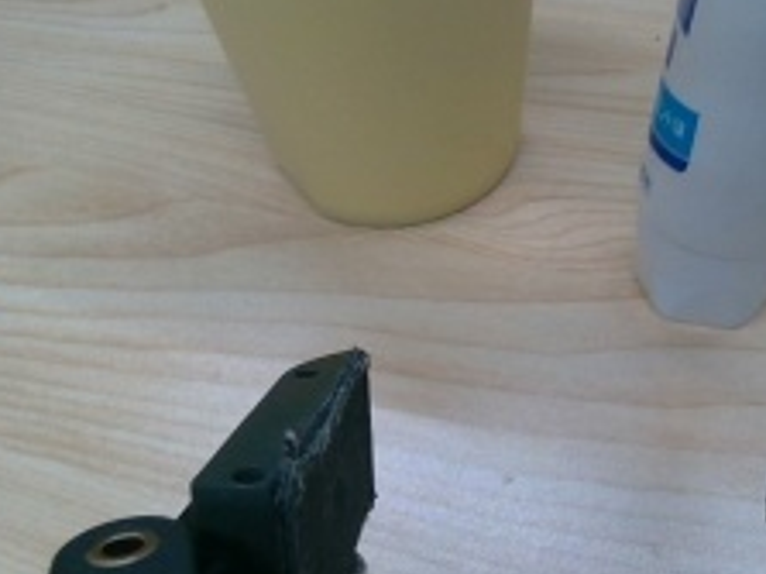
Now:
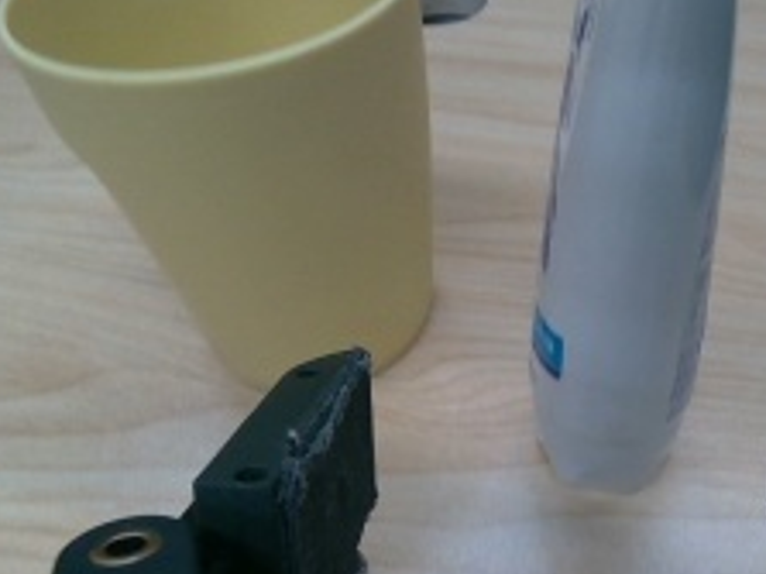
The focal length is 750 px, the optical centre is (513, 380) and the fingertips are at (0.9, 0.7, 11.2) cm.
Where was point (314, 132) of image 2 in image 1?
out of view
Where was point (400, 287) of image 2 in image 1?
[487, 139]
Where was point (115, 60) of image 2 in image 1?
out of view
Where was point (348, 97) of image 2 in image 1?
out of view
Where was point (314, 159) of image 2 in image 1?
out of view
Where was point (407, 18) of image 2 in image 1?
out of view
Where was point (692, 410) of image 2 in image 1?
out of view
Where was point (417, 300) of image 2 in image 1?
[504, 148]
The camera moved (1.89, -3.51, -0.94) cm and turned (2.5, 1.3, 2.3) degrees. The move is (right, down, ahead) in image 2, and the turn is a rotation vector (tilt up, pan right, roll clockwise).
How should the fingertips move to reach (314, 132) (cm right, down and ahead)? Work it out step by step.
Match in image 1: out of view, so can't triangulate
Depth ≈ 14.5 cm
Right of the camera = (x − centre x) × depth / focal length = (314 − 513) × 14.5 / 750 = -3.8 cm
Down from the camera = (y − centre y) × depth / focal length = (132 − 380) × 14.5 / 750 = -4.8 cm
Offset = (right, down, depth) − fingertips = (-3.8, -4.8, 14.5) − (0.9, 0.7, 11.2) = (-4.7, -5.5, 3.3) cm
Between the fingers? no
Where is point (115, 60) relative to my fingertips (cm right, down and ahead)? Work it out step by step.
Match in image 1: out of view, so can't triangulate
Depth ≈ 18.3 cm
Right of the camera = (x − centre x) × depth / focal length = (115 − 513) × 18.3 / 750 = -9.7 cm
Down from the camera = (y − centre y) × depth / focal length = (60 − 380) × 18.3 / 750 = -7.8 cm
Offset = (right, down, depth) − fingertips = (-9.7, -7.8, 18.3) − (0.9, 0.7, 11.2) = (-10.6, -8.5, 7.1) cm
Between the fingers? no
